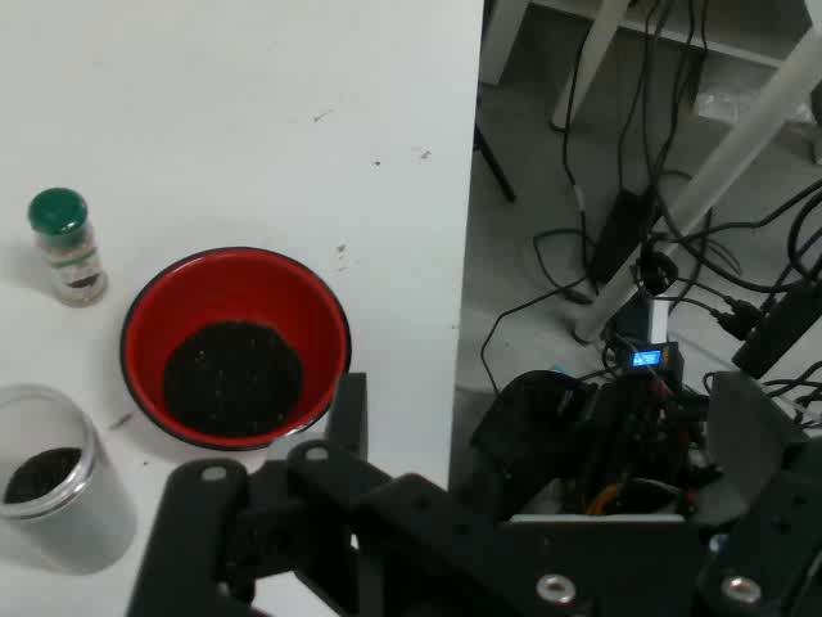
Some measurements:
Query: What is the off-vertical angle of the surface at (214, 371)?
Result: About 72 degrees
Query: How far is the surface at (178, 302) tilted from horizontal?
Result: About 69 degrees
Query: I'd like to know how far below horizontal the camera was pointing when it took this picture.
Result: About 61 degrees
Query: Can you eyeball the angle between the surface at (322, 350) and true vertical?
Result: About 20 degrees
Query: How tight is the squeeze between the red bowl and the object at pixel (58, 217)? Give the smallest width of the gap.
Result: About 4 cm
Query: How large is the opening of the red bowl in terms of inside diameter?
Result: About 14 cm
